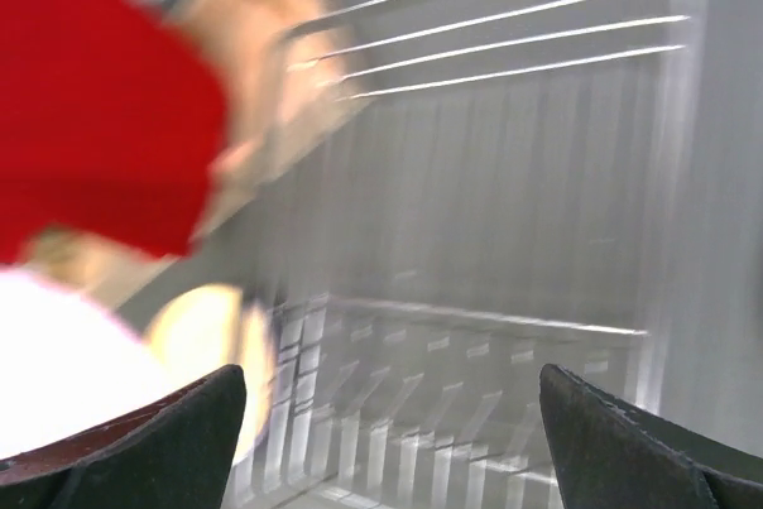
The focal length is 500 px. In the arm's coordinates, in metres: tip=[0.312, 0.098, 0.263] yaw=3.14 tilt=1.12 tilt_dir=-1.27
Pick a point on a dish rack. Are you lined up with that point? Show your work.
Dish rack: at (473, 236)
Going straight down, the gripper lands at: (572, 381)
Gap right in the picture ~ -0.074 m
Gap up in the picture ~ 0.120 m
Picture right, in the arm's axes = (cos(yaw), sin(yaw)) = (cos(3.14), sin(3.14)) = (-1.000, 0.002)
Picture up, in the arm's axes = (-sin(yaw), cos(yaw)) = (-0.002, -1.000)
Move = gap right * picture right + gap up * picture up = -0.074 * (-1.000, 0.002) + 0.120 * (-0.002, -1.000) = (0.074, -0.120) m
Goal = tip + move = (0.312, 0.098) + (0.074, -0.120) = (0.386, -0.022) m
Distance to move = sqrt(0.074**2 + (-0.120)**2) = 0.141 m
Lined up (within 0.02 m)? 0.141 >= 0.02, so no
